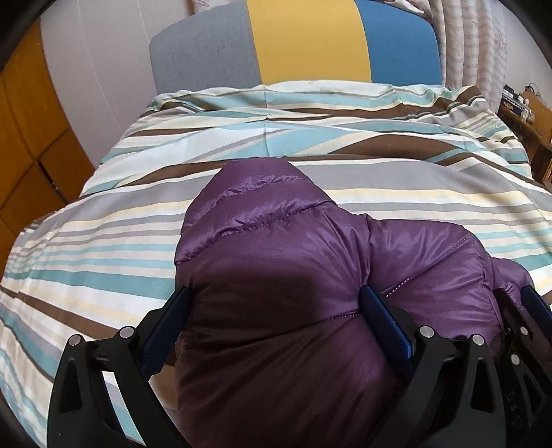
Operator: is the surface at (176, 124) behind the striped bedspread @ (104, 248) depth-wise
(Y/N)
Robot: Y
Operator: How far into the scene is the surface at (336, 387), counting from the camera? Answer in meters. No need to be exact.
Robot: Approximately 0.07 meters
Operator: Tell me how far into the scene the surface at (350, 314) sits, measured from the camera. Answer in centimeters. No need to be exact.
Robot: Approximately 10 centimeters
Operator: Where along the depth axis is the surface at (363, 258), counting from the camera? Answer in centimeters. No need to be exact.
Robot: Approximately 11 centimeters
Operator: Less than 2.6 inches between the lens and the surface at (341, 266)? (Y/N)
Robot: N
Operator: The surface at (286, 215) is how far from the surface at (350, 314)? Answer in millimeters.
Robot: Approximately 62 millimeters
